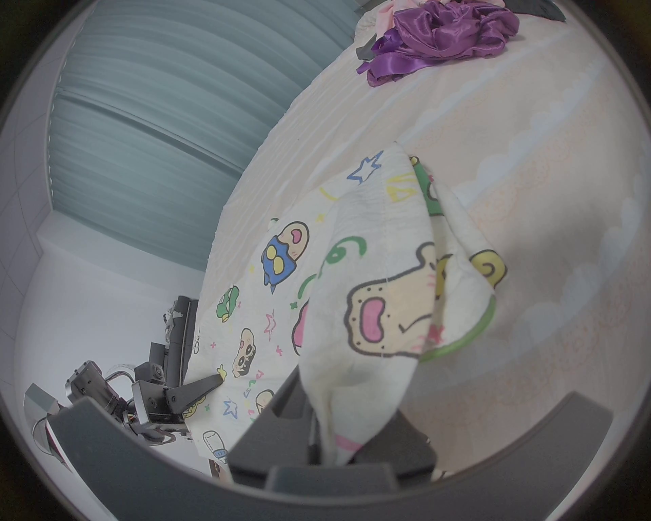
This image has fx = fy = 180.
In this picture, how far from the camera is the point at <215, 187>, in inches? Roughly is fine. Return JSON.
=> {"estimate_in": 53}
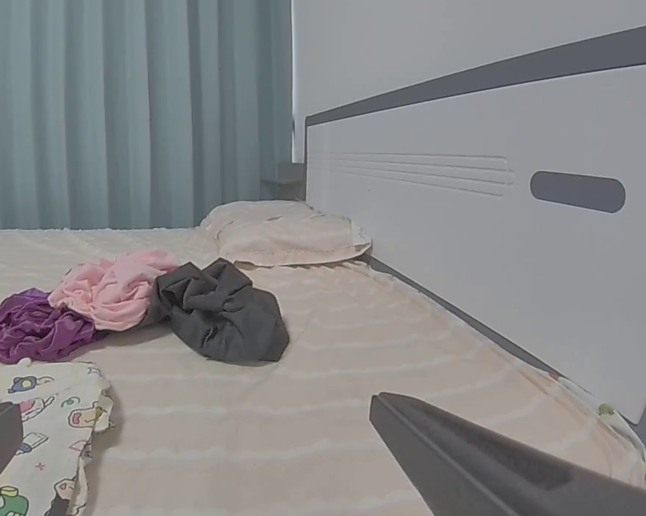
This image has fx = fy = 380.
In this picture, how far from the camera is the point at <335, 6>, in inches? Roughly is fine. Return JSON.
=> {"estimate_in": 48}
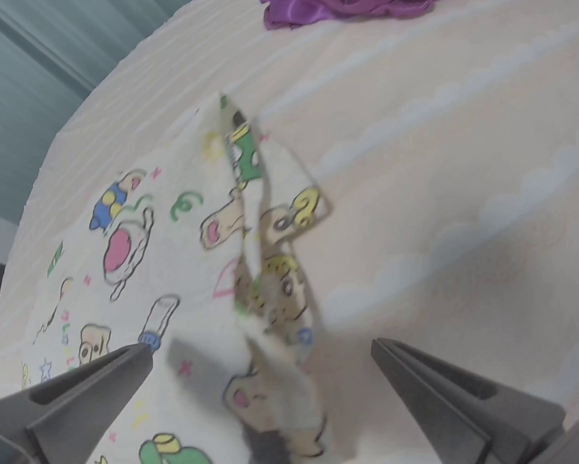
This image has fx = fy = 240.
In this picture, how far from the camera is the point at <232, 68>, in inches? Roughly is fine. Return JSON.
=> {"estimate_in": 9}
